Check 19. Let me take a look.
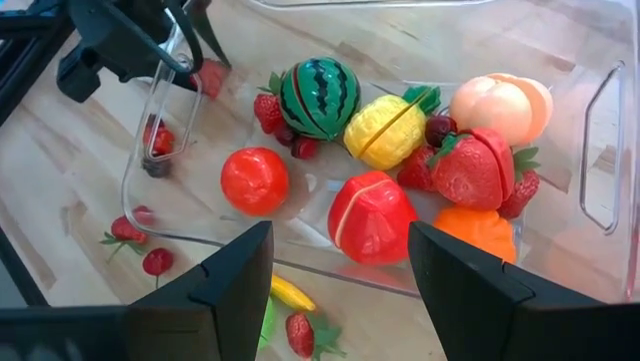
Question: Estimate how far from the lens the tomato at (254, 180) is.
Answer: 9.6 in

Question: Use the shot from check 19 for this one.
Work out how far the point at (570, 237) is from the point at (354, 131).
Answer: 6.3 in

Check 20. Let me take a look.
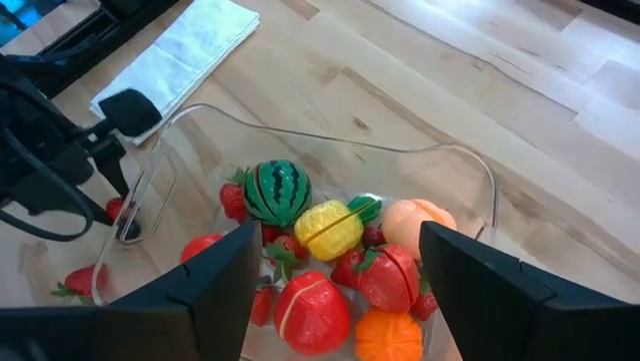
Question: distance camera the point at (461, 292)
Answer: 3.4 in

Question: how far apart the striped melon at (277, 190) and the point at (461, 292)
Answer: 8.1 in

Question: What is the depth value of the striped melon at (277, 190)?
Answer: 10.9 in

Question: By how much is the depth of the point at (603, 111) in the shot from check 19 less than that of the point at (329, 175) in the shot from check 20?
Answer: 4.5 in

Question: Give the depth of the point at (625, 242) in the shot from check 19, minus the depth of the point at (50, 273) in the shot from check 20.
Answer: -6.0 in

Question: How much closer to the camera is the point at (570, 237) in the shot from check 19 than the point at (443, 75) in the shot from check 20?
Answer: 5.8 in

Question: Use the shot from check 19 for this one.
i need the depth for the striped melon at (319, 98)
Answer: 9.3 in

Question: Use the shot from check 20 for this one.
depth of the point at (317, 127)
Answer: 14.4 in

